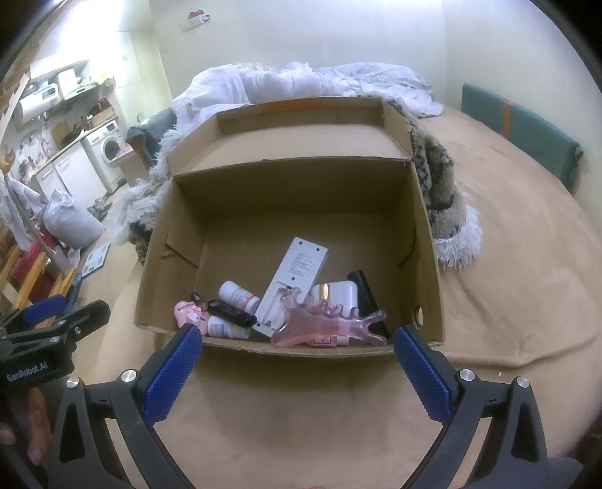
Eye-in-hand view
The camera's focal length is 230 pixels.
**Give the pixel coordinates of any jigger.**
not visible

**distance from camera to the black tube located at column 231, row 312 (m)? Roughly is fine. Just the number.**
0.25

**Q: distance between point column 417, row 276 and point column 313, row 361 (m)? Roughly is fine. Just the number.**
0.14

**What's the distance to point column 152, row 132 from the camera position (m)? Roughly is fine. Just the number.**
0.44

